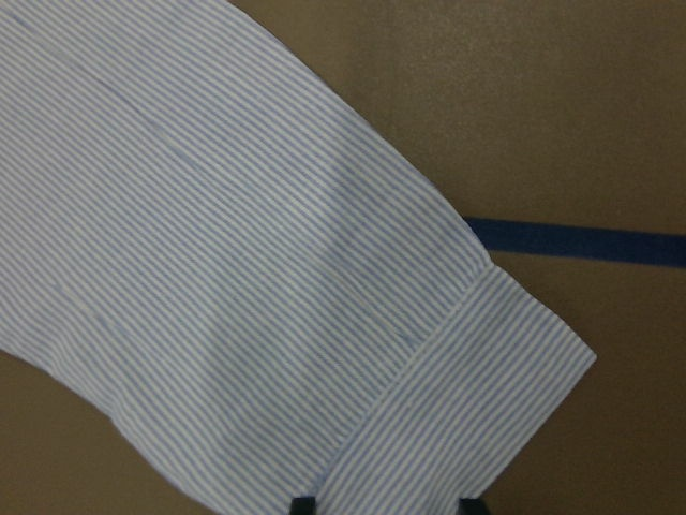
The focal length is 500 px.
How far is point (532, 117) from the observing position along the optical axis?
16.3cm

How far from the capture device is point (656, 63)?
15.8cm

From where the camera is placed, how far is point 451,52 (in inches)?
6.62

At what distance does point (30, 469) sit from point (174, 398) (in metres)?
0.067

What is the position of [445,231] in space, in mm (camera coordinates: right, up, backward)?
(32, 8, -159)

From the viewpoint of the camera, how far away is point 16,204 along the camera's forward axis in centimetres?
18.7

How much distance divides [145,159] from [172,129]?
0.015 m

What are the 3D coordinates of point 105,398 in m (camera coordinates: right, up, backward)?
(-0.083, -0.050, -0.173)

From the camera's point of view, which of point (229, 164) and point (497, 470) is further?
point (229, 164)

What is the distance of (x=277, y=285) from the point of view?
16.7 cm

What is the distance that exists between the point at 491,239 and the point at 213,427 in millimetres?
109

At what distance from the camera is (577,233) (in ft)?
0.517

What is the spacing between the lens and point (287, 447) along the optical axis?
161 millimetres

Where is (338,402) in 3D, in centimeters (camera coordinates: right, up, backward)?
(-0.2, -4.8, -16.1)

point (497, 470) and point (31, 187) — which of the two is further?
point (31, 187)

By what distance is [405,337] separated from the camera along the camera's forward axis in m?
0.160

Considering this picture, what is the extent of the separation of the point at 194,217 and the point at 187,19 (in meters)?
0.074

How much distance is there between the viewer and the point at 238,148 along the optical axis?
0.574 feet

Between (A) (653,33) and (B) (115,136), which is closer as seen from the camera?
(A) (653,33)

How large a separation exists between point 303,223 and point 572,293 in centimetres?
8.9

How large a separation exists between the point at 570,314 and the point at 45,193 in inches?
7.49
